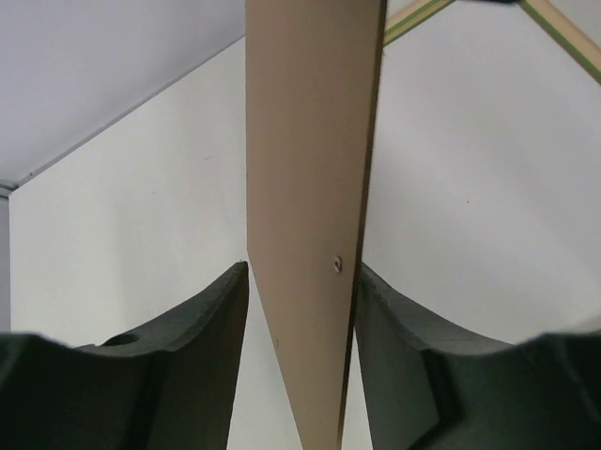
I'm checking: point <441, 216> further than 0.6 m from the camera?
No
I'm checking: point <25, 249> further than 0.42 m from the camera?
Yes
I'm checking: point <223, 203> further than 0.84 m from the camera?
No
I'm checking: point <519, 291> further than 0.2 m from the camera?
Yes
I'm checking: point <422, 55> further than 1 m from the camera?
No
